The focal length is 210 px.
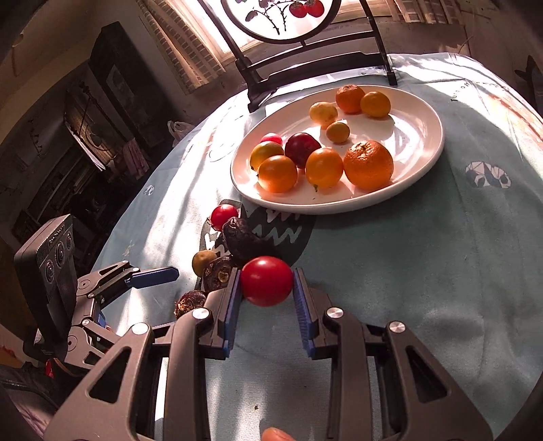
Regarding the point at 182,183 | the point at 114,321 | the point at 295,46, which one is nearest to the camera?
the point at 114,321

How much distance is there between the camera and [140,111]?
1329 millimetres

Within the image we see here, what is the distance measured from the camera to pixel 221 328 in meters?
0.07

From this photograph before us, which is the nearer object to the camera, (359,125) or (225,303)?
(225,303)

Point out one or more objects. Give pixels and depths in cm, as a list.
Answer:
- red tomato (266, 281): 11.0 cm

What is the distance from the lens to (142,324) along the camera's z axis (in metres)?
0.07

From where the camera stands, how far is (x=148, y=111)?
1.32 m

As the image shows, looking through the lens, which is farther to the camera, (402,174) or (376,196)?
(402,174)

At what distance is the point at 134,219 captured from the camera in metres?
0.41

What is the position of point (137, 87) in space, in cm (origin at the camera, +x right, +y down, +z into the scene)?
(-104.5, -106.5, 116.4)

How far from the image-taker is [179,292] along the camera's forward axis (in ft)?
0.69

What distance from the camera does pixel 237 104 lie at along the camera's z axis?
596 mm

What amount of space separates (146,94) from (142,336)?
1846 mm

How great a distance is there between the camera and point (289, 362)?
0.12 meters

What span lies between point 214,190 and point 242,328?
211 millimetres

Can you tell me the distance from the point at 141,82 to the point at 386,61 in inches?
67.81

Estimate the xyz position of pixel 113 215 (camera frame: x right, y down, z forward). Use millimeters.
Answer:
(-2155, -84, 2313)

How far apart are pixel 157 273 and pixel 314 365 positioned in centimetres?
17.5
